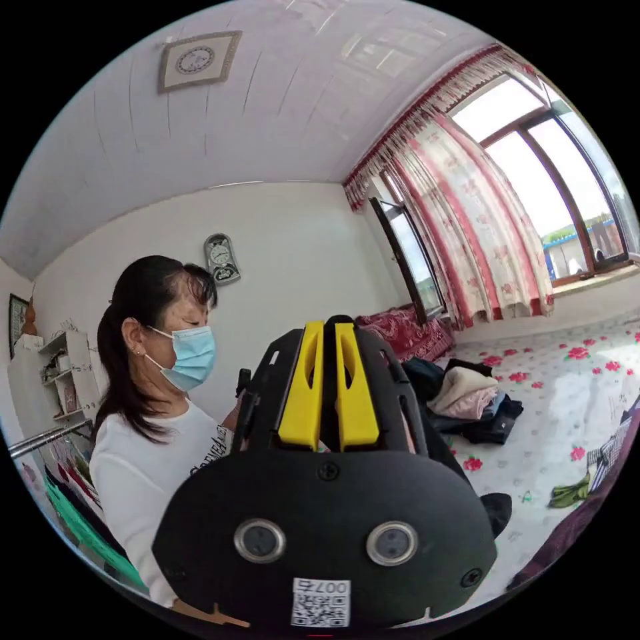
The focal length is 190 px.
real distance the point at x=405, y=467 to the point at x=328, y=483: 23 mm
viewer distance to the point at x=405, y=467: 42 mm
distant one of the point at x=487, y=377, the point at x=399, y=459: the point at x=487, y=377
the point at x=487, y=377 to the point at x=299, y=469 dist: 1521 mm
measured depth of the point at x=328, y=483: 41 mm
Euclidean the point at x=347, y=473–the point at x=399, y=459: 16 mm
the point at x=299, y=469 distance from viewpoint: 45 mm
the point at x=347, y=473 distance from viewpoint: 43 mm
